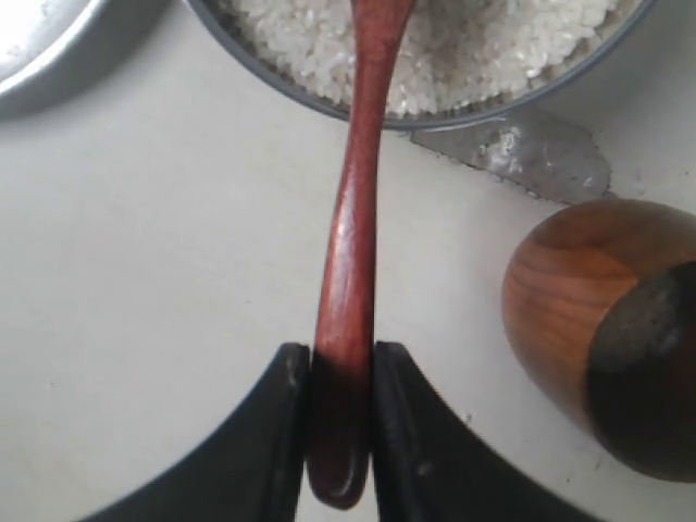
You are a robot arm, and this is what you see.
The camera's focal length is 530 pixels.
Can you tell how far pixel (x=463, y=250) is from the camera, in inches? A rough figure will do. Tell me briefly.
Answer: The camera is separated from pixel (x=463, y=250) by 8in.
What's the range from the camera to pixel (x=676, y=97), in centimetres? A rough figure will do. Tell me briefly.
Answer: The estimated depth of pixel (x=676, y=97) from the camera is 20cm.
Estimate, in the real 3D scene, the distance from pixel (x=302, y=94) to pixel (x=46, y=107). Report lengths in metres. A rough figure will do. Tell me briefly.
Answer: The distance from pixel (x=302, y=94) to pixel (x=46, y=107) is 0.12m.
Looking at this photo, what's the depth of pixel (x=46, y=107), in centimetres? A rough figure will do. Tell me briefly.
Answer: The depth of pixel (x=46, y=107) is 20cm.
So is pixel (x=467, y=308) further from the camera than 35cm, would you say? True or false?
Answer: false
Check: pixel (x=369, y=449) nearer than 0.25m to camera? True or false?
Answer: true
